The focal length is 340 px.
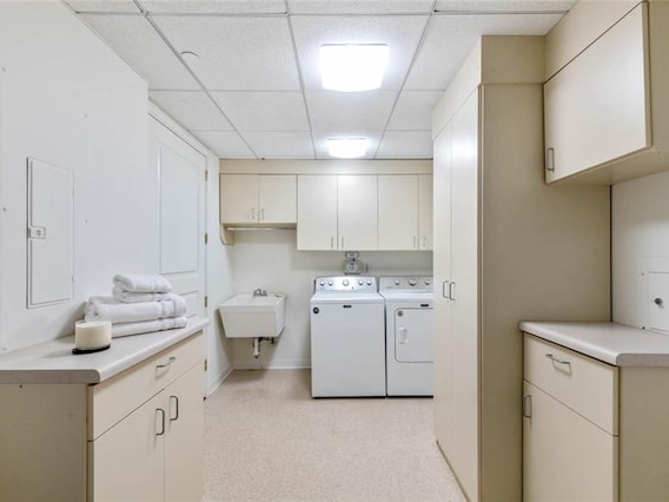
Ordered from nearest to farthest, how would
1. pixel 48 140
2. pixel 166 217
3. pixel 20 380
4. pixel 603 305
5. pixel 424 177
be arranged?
pixel 20 380
pixel 48 140
pixel 603 305
pixel 166 217
pixel 424 177

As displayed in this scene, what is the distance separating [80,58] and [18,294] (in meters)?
0.97

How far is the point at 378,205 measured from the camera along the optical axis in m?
3.49

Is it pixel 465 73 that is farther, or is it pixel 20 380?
pixel 465 73

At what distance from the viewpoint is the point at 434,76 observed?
182 centimetres

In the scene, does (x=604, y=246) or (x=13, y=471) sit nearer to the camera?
(x=13, y=471)

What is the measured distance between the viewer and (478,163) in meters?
1.54

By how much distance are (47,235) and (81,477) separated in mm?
804

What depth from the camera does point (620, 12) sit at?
43.6 inches

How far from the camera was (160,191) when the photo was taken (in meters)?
2.36

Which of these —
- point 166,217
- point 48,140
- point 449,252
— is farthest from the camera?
point 166,217

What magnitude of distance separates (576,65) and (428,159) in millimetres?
2162

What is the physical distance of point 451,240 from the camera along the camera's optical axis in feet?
6.13

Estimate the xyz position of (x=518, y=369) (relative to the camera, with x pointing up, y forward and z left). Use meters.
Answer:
(-0.54, 1.53, -0.85)

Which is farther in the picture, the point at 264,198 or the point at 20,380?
the point at 264,198

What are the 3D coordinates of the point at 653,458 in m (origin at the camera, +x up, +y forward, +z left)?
(-0.63, 1.00, -0.97)

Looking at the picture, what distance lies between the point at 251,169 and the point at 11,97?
242cm

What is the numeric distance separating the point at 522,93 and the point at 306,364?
323 centimetres

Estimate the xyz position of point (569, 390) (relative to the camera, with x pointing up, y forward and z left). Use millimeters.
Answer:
(-507, 1209, -855)

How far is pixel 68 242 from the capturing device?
133 centimetres

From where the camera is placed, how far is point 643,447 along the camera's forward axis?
1.01m

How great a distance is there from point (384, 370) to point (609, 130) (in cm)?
241

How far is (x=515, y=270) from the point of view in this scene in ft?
5.03
